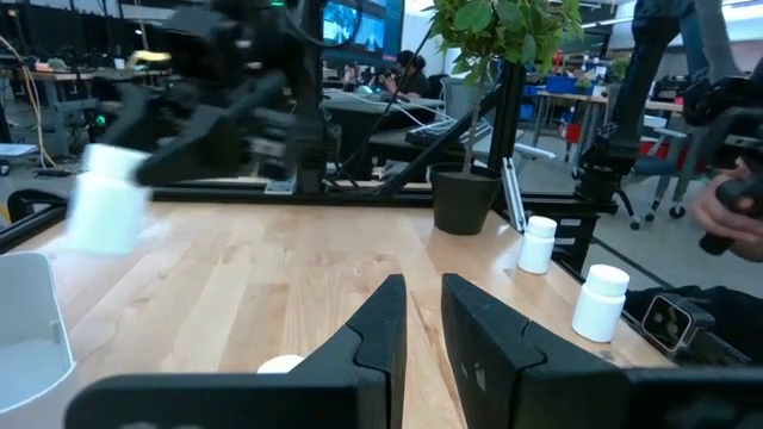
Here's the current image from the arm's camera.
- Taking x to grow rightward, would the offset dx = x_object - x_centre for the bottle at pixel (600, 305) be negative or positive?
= positive
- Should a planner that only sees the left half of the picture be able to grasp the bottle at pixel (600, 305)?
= no
